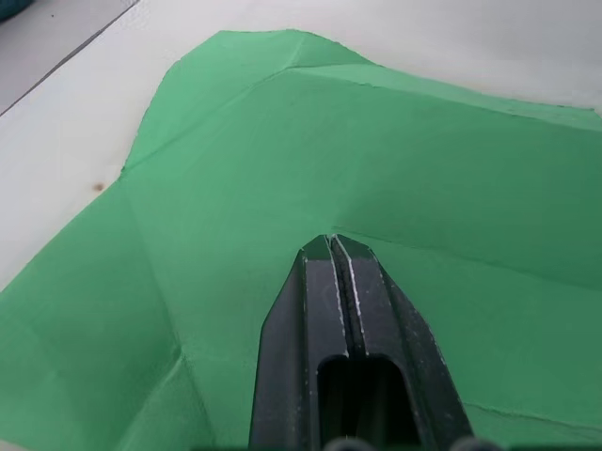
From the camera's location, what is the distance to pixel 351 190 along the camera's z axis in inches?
4.37

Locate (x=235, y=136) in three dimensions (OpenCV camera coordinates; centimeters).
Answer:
(-2.2, -2.9, 12.2)

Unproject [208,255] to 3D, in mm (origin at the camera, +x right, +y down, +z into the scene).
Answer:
(-26, 9, 104)

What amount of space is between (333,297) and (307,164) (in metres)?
0.06

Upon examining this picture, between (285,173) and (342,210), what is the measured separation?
0.02m

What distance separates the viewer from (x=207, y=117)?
128mm

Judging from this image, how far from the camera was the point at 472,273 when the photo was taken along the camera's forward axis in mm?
99

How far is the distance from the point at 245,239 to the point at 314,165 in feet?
0.10

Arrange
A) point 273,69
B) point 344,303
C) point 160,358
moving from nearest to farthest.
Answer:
point 344,303 → point 160,358 → point 273,69

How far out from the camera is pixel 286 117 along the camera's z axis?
0.404 ft

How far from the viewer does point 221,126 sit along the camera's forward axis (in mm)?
125

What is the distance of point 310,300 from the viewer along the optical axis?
0.210ft

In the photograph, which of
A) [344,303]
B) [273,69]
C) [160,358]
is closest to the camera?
[344,303]

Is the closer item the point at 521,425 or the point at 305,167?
the point at 521,425

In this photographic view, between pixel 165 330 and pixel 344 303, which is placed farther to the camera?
pixel 165 330

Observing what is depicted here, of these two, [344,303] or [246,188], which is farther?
[246,188]

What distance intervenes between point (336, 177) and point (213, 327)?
5.6 cm

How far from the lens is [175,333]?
3.83 inches

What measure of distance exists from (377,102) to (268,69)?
4.3cm

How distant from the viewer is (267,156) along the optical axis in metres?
0.12

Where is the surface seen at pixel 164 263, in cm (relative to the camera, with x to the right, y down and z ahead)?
(-4.0, 1.1, 10.7)

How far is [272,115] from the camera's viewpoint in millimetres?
124
